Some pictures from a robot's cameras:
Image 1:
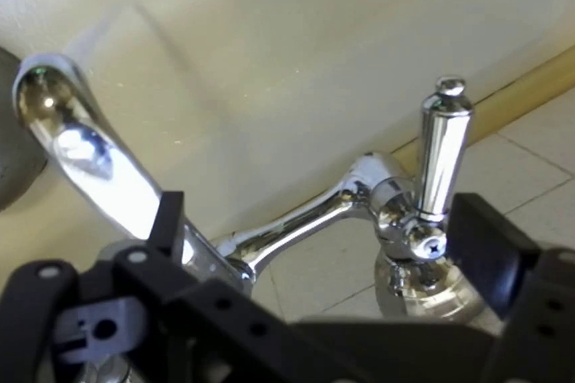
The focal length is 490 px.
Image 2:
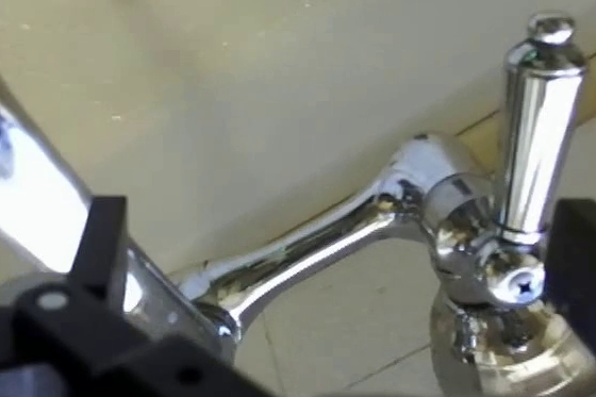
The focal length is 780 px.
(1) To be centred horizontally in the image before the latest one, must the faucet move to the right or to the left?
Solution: Left.
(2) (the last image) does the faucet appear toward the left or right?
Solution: Right.
